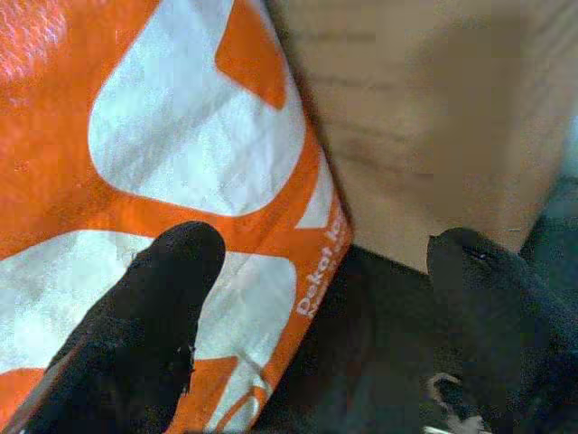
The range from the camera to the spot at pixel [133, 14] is 153mm.
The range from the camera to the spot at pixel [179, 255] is 82mm.
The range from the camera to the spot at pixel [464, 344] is 76mm.
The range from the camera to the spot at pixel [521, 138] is 199mm.
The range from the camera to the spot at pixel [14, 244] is 149mm.
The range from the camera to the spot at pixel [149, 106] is 167mm.
